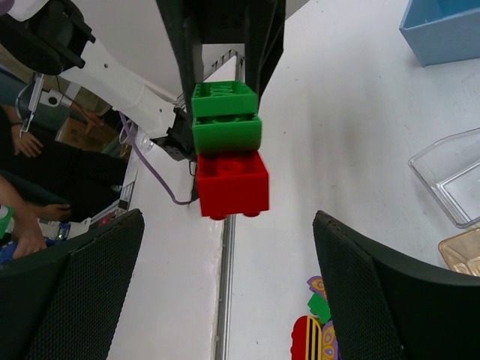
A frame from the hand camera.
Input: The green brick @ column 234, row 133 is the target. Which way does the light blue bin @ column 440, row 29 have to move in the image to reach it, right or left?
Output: Left.
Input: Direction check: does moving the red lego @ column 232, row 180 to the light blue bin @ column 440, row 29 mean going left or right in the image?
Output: Right.
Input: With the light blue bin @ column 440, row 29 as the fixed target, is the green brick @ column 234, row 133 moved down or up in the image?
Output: Up.
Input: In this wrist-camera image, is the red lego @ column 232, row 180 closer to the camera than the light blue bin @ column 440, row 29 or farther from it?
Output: Closer.
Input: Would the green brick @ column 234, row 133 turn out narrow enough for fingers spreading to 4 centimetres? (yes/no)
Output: Yes.
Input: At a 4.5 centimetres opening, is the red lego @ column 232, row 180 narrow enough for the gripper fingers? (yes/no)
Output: Yes.
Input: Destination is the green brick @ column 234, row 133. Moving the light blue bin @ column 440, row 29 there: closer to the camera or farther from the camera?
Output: Closer.
